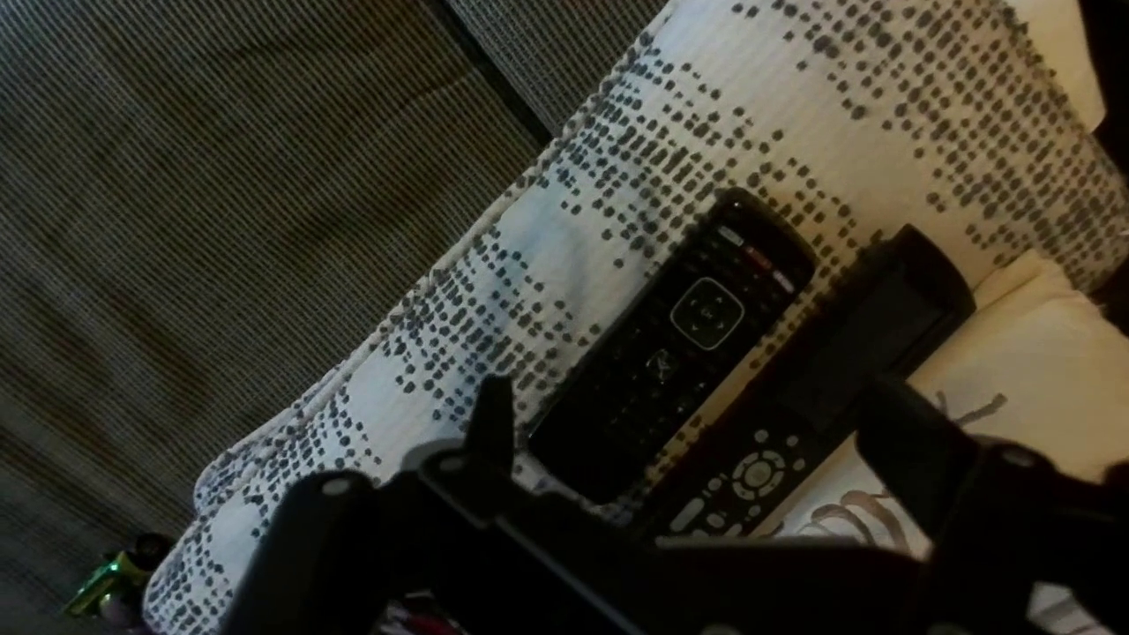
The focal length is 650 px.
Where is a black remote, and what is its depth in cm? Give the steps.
Position in the image: (719, 294)
Edge pixels: (562, 480), (780, 220)
Span in the image = sqrt((780 - 562)^2 + (480 - 220)^2) = 339 px
Physical span: about 15.0 cm
Depth = focal length * physical span / span in the image = 650 * 15.0 / 339 = 28.8 cm
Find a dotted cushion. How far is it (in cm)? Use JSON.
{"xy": [876, 111], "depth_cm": 29.0}
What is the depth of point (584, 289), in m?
0.297
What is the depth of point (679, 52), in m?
0.302
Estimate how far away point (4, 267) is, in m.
0.446
